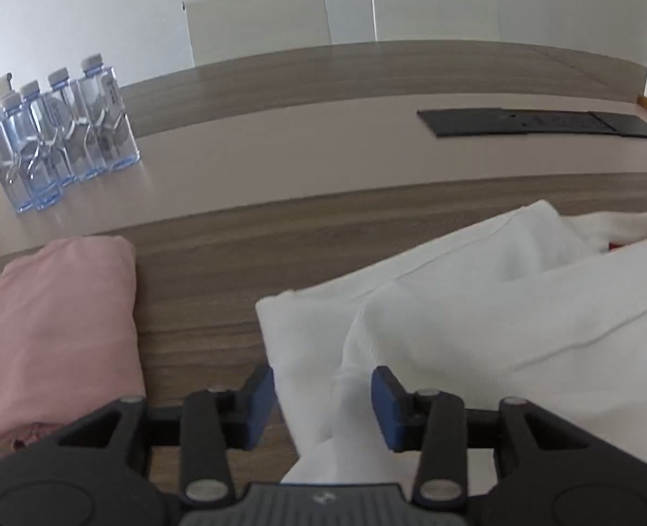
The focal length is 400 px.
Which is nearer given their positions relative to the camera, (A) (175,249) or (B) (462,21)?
(A) (175,249)

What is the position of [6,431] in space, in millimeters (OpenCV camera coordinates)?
(-171, 88, 151)

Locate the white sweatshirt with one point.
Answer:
[567, 312]

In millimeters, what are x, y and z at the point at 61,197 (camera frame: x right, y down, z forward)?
(-347, -90, 448)

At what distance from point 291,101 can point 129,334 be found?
1.539 feet

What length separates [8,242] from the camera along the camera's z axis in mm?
383

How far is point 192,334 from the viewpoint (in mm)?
250

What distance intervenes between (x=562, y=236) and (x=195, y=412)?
0.259m

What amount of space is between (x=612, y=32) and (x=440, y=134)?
9.008ft

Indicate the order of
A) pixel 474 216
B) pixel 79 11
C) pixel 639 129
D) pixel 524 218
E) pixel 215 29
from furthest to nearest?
1. pixel 79 11
2. pixel 215 29
3. pixel 639 129
4. pixel 474 216
5. pixel 524 218

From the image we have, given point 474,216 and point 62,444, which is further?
point 474,216

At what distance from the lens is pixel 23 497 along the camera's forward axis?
4.5 cm

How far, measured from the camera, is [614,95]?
0.590m

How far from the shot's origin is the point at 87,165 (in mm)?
464

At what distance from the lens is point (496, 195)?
33.6 cm

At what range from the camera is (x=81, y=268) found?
10.08 inches

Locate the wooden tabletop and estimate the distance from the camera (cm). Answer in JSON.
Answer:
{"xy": [205, 260], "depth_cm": 30.7}

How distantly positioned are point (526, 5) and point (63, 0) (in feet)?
8.795

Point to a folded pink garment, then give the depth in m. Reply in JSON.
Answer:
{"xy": [54, 335], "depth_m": 0.201}

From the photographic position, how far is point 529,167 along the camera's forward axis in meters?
0.374
